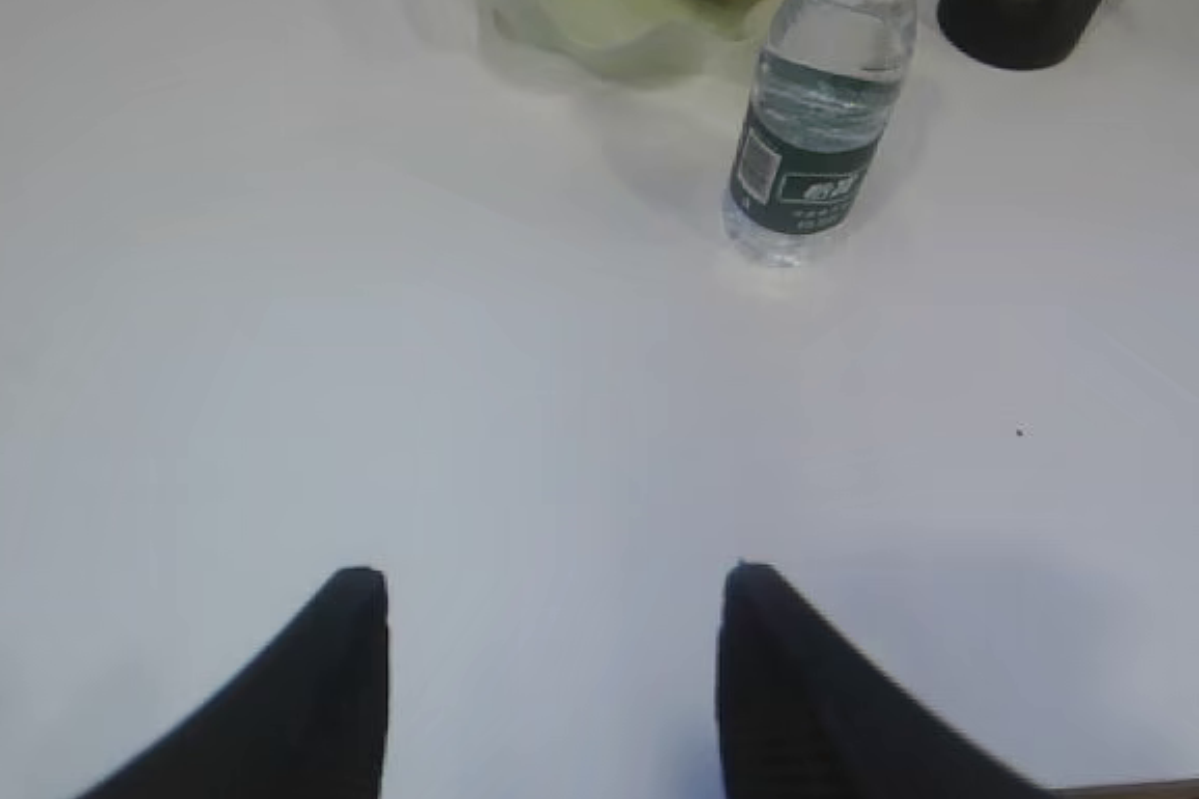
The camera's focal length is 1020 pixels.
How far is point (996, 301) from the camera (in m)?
0.49
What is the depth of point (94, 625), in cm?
40.6
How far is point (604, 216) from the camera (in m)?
0.52
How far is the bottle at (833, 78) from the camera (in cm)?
41.6
